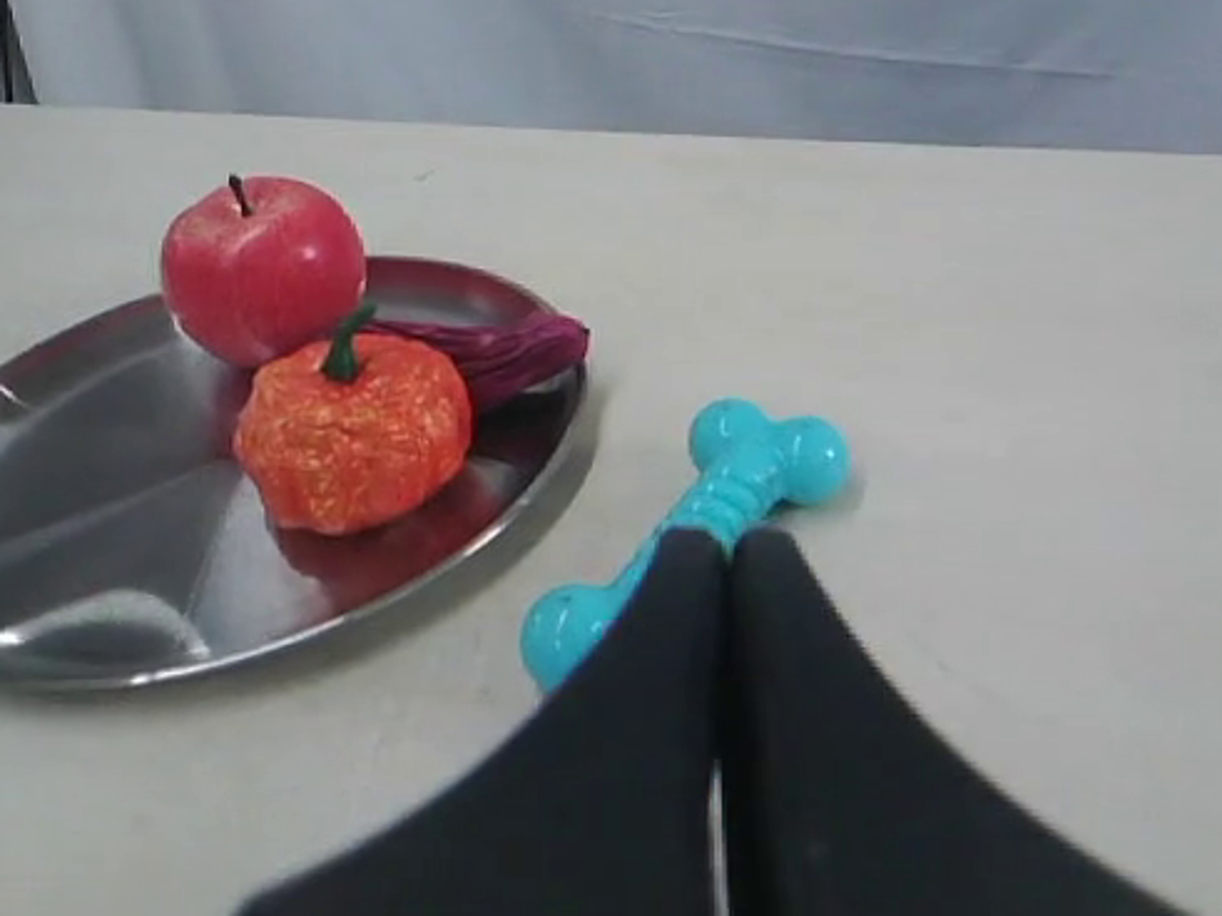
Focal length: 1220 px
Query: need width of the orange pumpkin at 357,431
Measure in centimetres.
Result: 7.8 centimetres or so.
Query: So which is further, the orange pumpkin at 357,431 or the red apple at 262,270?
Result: That's the red apple.
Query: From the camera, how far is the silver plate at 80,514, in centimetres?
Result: Its depth is about 45.1 centimetres.
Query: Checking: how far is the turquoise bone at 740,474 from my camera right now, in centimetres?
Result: 40.7 centimetres or so.
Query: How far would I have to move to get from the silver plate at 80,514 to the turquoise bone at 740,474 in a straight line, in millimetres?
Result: That's roughly 244 millimetres.
